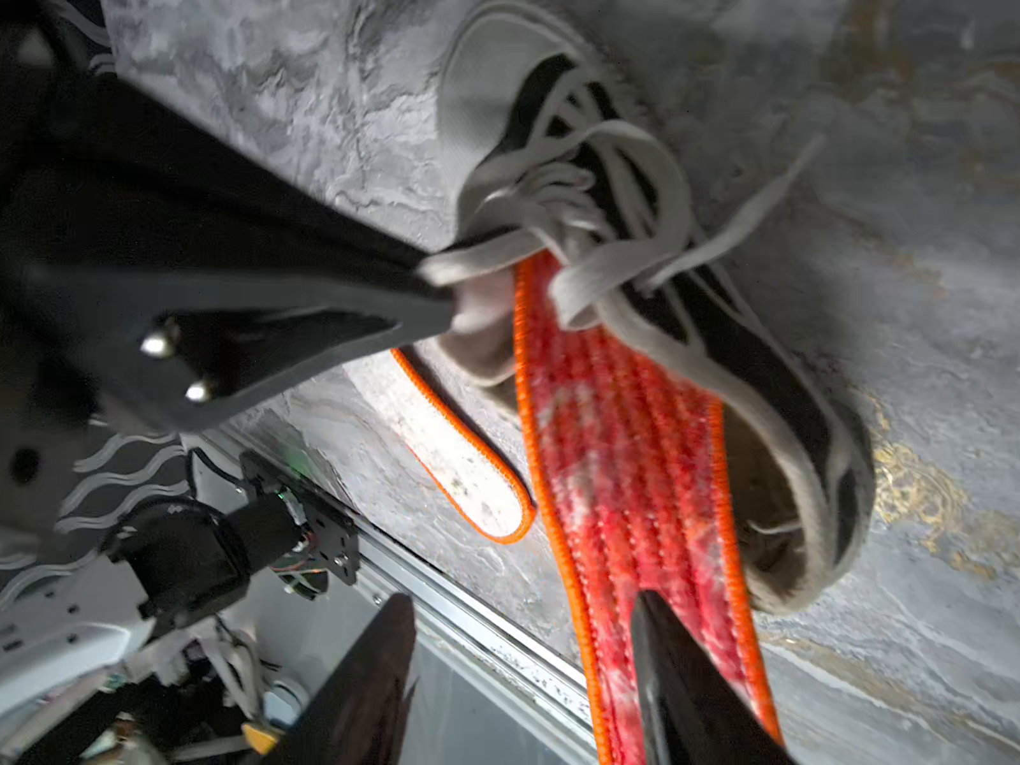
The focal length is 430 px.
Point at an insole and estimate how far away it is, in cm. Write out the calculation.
Pixel: (628, 431)
Opposite edges: (543, 521), (728, 487)
Size in pixels = sqrt((728 - 543)^2 + (521 - 487)^2) = 188 px
True size ≈ 5.7 cm
Distance from the camera = focal length * true size / size in pixels = 430 * 5.7 / 188 = 13.0 cm
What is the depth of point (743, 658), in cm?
12.1
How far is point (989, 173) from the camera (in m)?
0.131
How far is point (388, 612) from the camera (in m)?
0.085
